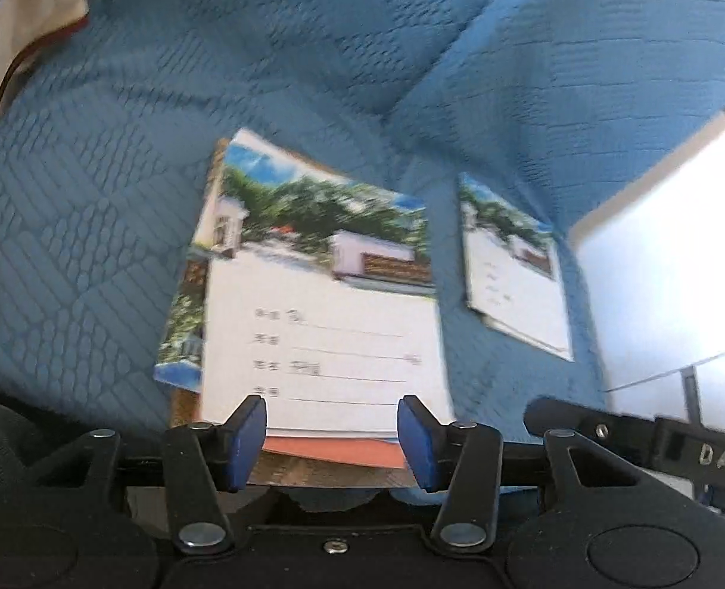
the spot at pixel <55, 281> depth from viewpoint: 24.0 cm.
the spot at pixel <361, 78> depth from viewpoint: 45.1 cm.
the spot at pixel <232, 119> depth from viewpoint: 37.6 cm.
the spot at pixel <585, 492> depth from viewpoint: 6.7 cm.
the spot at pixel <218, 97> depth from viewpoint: 36.4 cm.
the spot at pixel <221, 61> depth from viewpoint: 39.4 cm.
